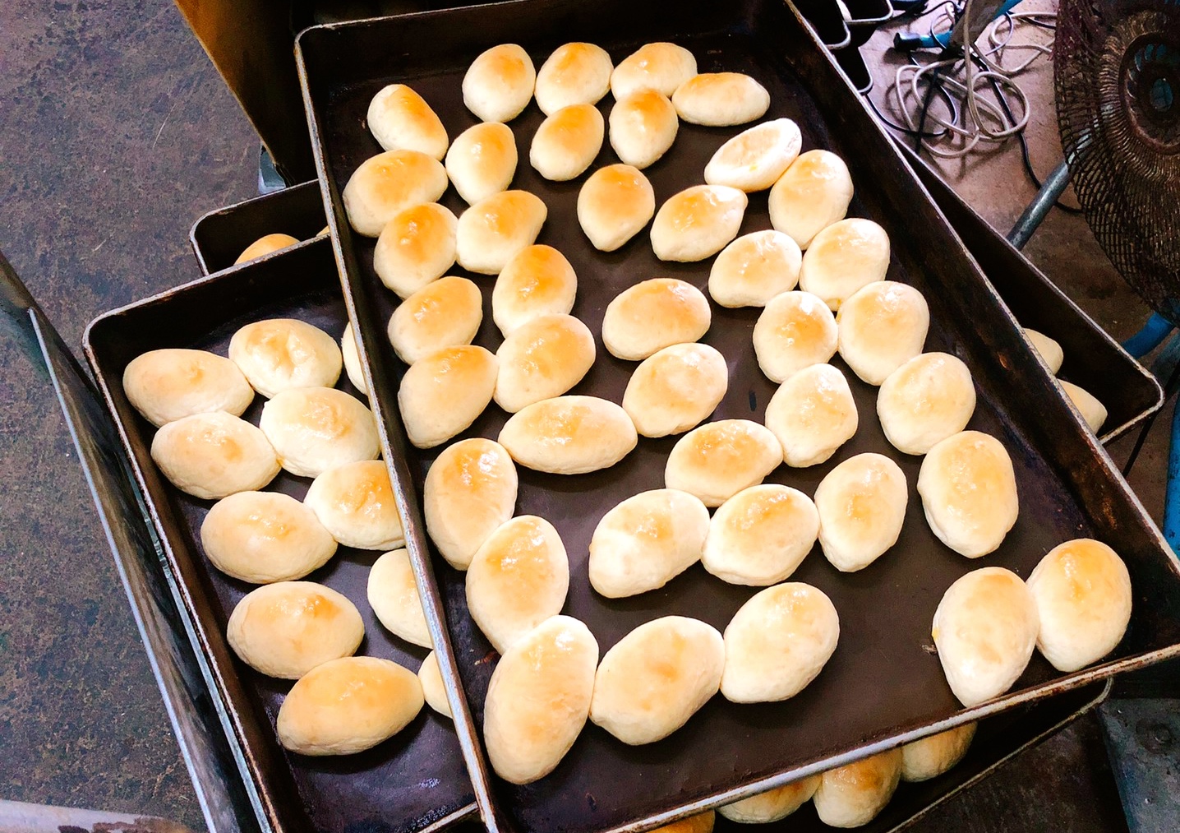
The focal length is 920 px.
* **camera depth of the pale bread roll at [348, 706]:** 56.9 cm
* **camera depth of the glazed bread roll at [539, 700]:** 52.7 cm
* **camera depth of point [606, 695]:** 54.2 cm
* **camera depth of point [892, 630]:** 58.3 cm
